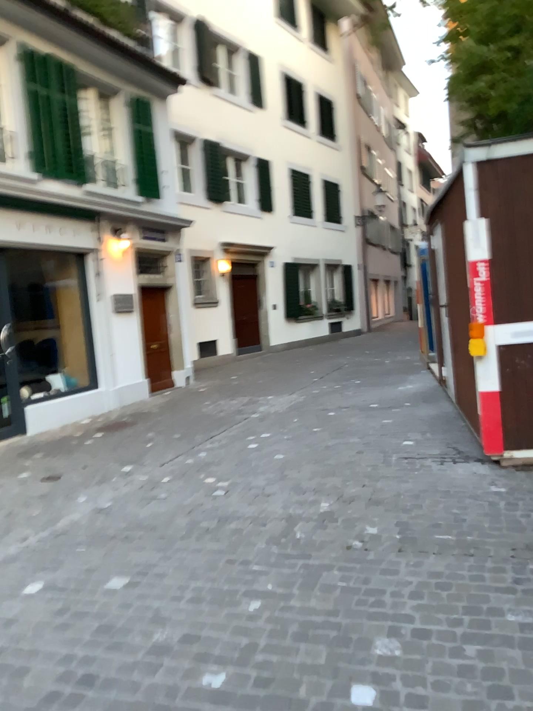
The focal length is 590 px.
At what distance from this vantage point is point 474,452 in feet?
15.9

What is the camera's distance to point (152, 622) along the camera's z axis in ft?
8.97

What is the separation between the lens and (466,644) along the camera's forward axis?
229 centimetres

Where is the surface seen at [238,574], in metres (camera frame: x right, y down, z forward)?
(-0.14, 1.20, 3.12)

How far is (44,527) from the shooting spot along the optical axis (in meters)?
4.17

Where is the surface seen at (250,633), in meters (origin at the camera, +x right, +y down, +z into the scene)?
(-0.07, 1.24, 2.55)

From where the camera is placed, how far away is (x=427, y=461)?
15.6 feet

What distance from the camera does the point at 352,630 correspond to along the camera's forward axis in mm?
2484

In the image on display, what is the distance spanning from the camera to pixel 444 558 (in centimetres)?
305

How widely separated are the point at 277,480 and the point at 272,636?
2205 mm

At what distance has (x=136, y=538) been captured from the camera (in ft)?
12.4

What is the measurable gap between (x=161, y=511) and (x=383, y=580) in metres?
1.91

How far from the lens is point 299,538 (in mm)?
3494

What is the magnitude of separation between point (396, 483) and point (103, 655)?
2.47 m

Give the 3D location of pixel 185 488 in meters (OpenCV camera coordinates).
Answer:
(-0.63, 1.13, 4.72)
